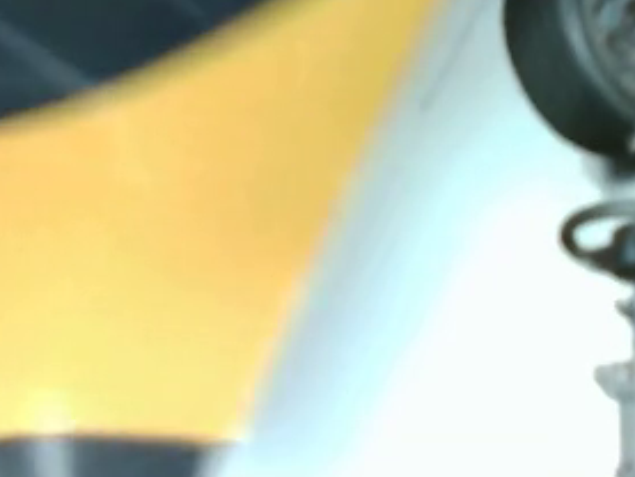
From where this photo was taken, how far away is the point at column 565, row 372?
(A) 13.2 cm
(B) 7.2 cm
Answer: A
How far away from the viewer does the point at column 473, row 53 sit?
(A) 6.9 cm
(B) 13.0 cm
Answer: B
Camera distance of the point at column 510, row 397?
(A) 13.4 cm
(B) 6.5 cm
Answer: A
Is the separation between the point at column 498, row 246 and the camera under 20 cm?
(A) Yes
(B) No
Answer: A
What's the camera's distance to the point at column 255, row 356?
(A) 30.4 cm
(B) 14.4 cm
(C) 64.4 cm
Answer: B
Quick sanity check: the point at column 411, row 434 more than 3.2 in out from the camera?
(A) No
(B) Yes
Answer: B
